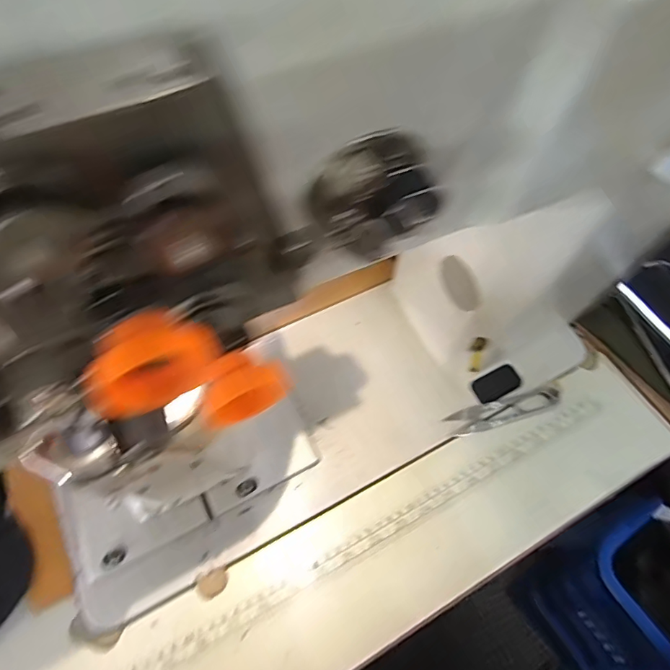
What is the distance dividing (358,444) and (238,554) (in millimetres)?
137

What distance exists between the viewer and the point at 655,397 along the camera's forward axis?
17.96 inches

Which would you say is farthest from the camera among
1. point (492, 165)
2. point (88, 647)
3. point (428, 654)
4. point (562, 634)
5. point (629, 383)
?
point (562, 634)

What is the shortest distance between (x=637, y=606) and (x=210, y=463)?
495 millimetres

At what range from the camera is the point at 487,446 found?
450 mm

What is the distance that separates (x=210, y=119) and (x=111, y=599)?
42.5 cm

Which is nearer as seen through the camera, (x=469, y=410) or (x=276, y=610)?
(x=276, y=610)

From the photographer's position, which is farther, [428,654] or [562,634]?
[562,634]

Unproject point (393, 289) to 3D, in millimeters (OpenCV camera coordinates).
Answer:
(65, -50, 514)

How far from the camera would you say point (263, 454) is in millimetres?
438

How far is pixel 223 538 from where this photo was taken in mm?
428

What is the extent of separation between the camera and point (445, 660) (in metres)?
0.52

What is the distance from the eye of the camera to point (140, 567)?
414 millimetres

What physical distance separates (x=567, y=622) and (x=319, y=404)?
1.914 ft

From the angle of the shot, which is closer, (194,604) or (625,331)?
(194,604)

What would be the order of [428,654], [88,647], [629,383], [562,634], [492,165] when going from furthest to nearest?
[562,634], [428,654], [629,383], [88,647], [492,165]

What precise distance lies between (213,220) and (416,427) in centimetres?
39.9

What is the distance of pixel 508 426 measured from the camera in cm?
45.8

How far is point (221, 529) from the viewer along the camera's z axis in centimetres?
42.9

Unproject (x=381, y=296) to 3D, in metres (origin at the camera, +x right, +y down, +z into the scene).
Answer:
(0.052, -0.042, 0.514)

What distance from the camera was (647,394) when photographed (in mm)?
461

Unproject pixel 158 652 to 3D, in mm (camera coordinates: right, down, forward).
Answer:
(-132, 241, 391)

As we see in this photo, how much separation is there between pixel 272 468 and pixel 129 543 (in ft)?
0.41
